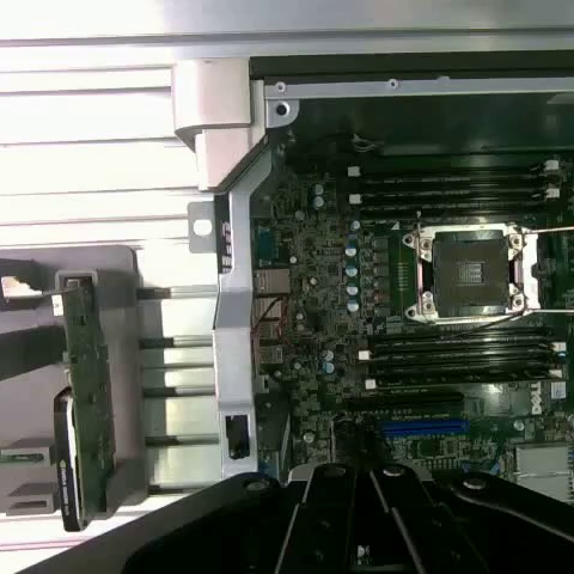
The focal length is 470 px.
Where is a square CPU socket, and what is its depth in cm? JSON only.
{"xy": [470, 262], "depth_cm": 36.0}
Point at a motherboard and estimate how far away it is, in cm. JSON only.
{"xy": [451, 307], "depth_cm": 36.1}
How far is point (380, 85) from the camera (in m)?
0.208
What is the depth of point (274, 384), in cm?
34.9
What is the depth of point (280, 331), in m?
0.346
